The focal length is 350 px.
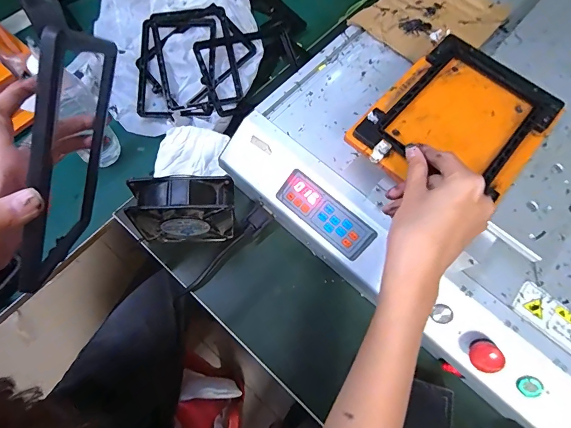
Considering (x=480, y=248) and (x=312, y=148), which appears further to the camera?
(x=312, y=148)

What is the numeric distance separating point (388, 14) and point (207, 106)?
0.933ft

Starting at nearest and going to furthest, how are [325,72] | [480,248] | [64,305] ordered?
[480,248], [325,72], [64,305]

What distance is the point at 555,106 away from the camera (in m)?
0.403

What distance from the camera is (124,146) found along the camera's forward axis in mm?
530

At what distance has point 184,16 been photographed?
0.547 m

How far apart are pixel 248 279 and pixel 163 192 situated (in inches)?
6.70

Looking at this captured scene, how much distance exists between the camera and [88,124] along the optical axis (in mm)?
281

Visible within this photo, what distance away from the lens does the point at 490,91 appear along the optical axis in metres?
0.411

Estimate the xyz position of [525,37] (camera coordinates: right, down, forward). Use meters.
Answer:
(0.303, -0.225, 0.480)

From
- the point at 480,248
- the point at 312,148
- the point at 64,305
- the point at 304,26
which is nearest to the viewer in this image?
the point at 480,248

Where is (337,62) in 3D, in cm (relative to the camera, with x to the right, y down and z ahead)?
(6.6, -20.0, 46.9)

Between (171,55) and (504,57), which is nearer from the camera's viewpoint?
(504,57)

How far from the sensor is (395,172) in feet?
1.177

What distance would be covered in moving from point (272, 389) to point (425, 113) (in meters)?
1.004

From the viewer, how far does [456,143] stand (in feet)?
1.255

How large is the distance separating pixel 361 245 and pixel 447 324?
0.389ft

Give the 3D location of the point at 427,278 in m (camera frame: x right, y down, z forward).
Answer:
(0.110, 0.051, 0.287)

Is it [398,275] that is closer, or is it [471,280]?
[398,275]

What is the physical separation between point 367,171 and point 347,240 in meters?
0.083

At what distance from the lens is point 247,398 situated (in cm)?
110.1

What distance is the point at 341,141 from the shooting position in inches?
16.68

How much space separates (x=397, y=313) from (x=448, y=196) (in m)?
0.099
